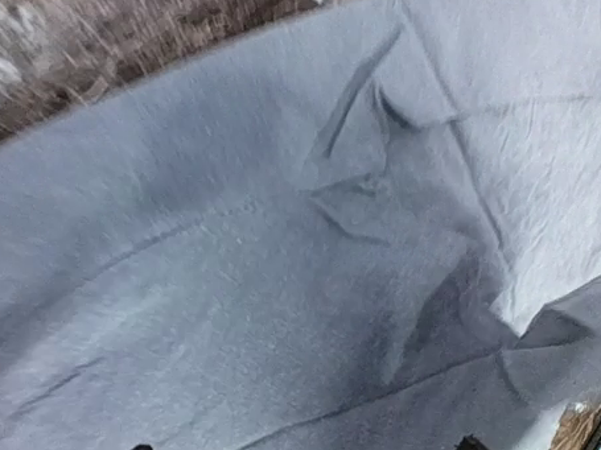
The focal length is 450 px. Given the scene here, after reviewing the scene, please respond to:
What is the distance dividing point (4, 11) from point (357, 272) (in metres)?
0.179

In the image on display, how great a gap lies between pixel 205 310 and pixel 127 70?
3.66 inches

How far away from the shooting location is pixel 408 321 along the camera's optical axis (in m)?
0.216

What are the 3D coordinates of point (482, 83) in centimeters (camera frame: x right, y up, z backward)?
(10.9, 8.4, -24.7)

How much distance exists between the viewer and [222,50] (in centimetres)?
16.5

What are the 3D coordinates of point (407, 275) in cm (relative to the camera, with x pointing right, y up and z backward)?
(5.2, -2.4, -21.4)

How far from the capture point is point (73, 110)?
141mm

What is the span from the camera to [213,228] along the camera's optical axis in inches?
6.31

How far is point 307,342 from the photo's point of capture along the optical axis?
0.609 ft

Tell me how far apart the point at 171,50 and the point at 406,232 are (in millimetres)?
134

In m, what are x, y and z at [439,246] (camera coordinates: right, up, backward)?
(0.071, -0.011, -0.226)

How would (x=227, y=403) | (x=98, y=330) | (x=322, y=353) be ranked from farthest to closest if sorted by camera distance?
(x=322, y=353)
(x=227, y=403)
(x=98, y=330)

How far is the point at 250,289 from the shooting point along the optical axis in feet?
0.562

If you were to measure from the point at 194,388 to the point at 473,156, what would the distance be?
18.8 centimetres

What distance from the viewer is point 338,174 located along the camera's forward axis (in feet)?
0.628

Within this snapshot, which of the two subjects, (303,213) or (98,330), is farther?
(303,213)

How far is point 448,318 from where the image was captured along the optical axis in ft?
0.758

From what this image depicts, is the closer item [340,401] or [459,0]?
[340,401]

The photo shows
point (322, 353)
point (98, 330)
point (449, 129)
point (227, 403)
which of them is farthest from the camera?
point (449, 129)

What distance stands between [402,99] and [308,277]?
3.84 inches

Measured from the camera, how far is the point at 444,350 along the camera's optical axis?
230 millimetres

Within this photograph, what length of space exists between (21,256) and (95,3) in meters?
0.095

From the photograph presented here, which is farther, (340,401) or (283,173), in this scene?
(340,401)
